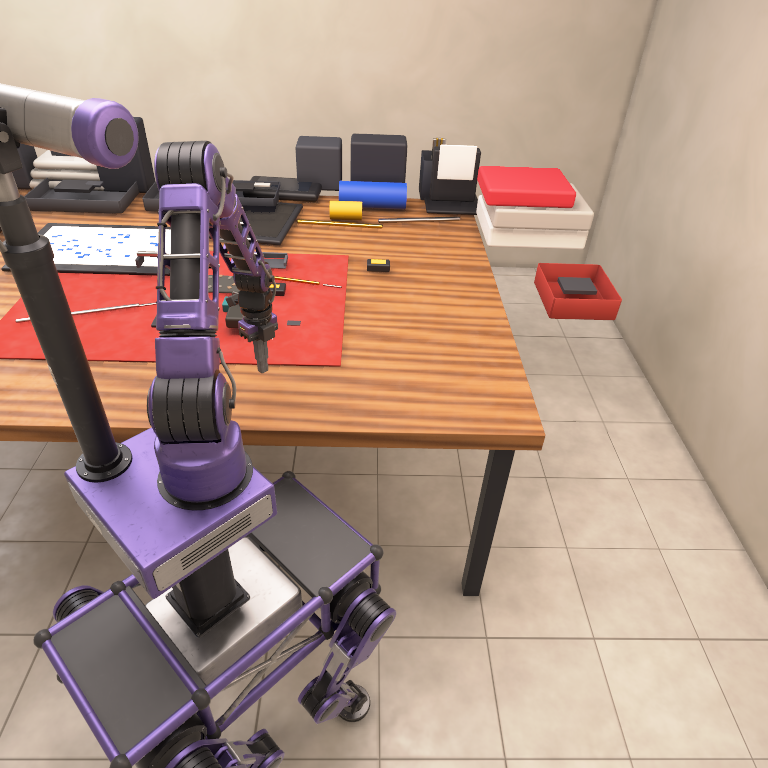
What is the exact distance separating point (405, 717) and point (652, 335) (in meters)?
1.982

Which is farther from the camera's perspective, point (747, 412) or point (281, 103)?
point (281, 103)

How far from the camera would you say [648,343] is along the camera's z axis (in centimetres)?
276.1

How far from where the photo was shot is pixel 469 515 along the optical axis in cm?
210.7

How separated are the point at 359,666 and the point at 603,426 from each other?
1434 millimetres

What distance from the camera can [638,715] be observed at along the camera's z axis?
5.249ft

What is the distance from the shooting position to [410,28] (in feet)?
9.191

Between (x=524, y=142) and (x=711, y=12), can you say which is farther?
(x=524, y=142)

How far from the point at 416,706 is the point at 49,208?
6.854 feet

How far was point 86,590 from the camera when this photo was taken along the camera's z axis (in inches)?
49.70

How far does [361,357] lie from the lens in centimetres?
157.0

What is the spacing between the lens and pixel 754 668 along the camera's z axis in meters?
1.713

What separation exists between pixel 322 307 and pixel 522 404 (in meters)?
0.657

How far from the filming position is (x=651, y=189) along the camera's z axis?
2764mm

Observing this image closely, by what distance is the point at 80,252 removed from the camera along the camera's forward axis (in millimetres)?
1914

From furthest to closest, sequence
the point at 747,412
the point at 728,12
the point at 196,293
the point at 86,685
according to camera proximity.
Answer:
the point at 728,12 → the point at 747,412 → the point at 86,685 → the point at 196,293

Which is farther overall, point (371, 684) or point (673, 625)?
point (673, 625)

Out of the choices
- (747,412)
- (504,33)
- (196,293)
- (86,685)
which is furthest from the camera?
(504,33)

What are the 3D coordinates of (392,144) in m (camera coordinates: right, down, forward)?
(0.033, -0.920, 2.282)

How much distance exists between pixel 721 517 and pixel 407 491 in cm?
113.6

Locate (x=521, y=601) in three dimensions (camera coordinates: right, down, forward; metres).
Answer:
(0.429, 0.678, 1.851)

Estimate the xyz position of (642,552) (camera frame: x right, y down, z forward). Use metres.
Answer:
(0.876, 0.571, 2.012)

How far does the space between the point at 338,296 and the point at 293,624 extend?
3.194 ft
